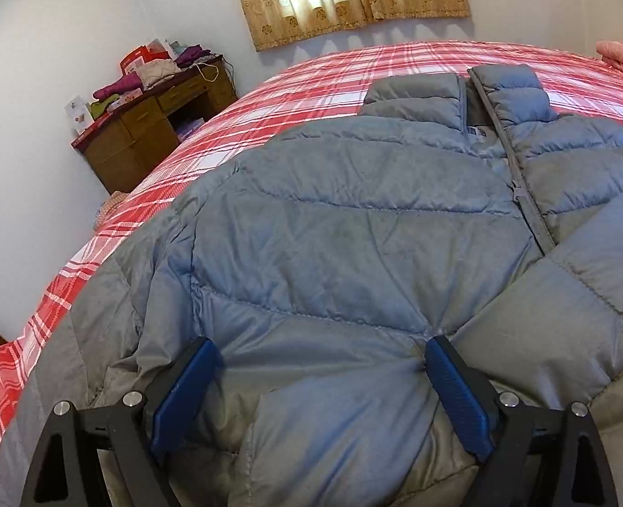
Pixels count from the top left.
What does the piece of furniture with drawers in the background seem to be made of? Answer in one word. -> Wood
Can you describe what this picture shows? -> A grey-blue puffy jacket lies on a bed with a red and white plaid cover, with two gripper fingers in front and a cluttered brown desk in the background.
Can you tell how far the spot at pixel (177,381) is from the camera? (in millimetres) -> Estimated at 72 millimeters.
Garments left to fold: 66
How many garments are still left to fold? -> There are 66 garments left to fold.
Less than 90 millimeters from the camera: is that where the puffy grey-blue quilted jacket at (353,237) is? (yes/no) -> no
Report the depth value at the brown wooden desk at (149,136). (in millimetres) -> Depth: 1327 millimeters.
